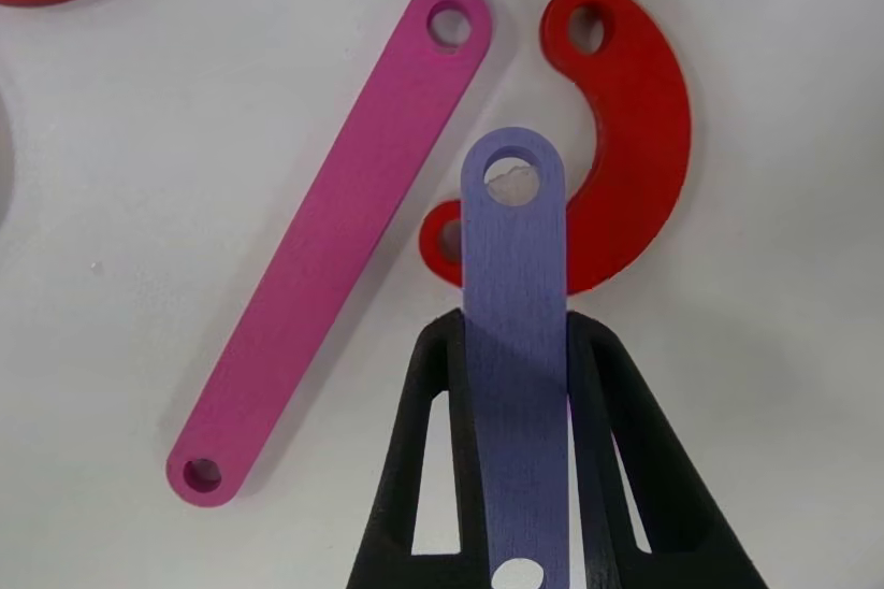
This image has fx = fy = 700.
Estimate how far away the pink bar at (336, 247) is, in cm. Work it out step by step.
True size ≈ 1.9 cm
Opposite edges: (290, 222), (368, 264)
Apparent size = √((368 - 290)² + (264 - 222)²) = 89 px
Depth = focal length × true size / apparent size = 700 × 1.9 / 89 = 14.9 cm
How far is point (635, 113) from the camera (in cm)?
14.7
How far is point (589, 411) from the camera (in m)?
0.105
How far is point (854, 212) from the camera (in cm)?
15.8
